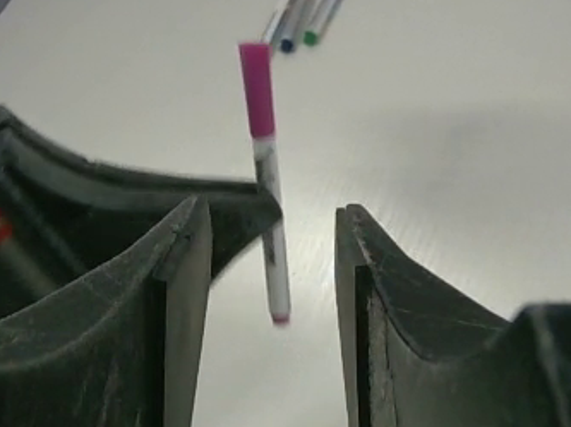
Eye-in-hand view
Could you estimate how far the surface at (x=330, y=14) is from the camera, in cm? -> approx. 50.9 centimetres
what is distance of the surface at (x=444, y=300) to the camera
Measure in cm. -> approx. 8.9 centimetres
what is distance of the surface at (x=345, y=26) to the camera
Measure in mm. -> approx. 497 millimetres
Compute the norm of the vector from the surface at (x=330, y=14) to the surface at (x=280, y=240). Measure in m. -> approx. 0.261 metres
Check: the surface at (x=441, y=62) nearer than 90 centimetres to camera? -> yes
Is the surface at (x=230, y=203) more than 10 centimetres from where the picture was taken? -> yes
